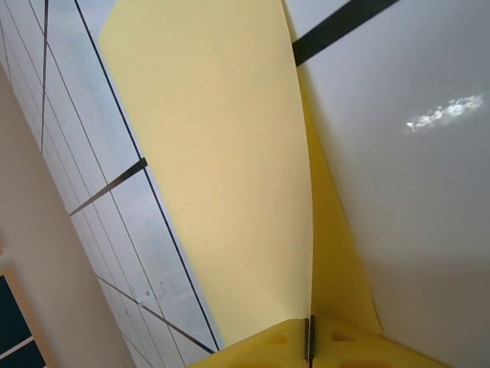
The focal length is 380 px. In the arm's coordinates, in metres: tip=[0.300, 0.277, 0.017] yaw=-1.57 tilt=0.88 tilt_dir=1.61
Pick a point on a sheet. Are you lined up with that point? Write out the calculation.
Sheet: at (218, 158)
Where the gripper would land if lowered straight down: (324, 329)
Offset right in the image ≈ -0.042 m
Offset up in the image ≈ 0.035 m
Image right, in the arm's axes = (cos(yaw), sin(yaw)) = (cos(-1.57), sin(-1.57)) = (0.001, -1.000)
Image up, in the arm's axes = (-sin(yaw), cos(yaw)) = (1.000, 0.001)
Move = offset right × image right + offset up × image up = -0.042 × (0.001, -1.000) + 0.035 × (1.000, 0.001) = (0.035, 0.042) m
New position = tip + move = (0.300, 0.277) + (0.035, 0.042) = (0.335, 0.319) m
Length of the move = √(0.035² + 0.042²) = 0.055 m
Lined up (within 0.02 m)? 0.055 ≥ 0.02, so no
